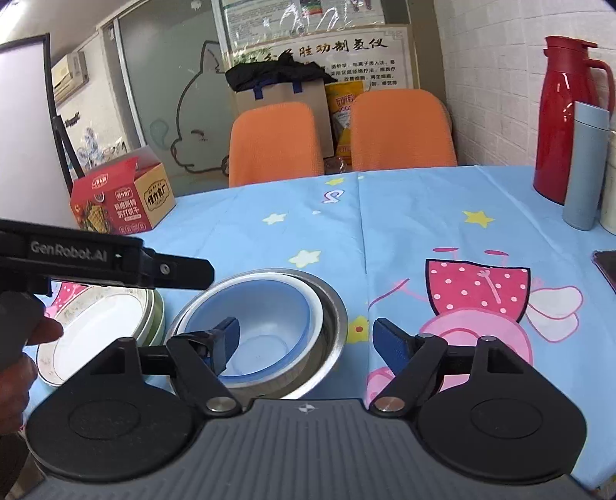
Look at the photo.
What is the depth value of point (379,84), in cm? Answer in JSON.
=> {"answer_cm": 122.1}
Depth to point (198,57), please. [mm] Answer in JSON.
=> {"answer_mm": 1254}
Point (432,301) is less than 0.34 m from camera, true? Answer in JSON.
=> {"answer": true}
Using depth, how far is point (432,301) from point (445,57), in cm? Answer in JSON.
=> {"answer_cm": 134.1}
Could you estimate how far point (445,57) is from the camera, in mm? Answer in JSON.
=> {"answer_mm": 1015}
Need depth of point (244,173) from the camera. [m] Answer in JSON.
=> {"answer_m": 1.043}
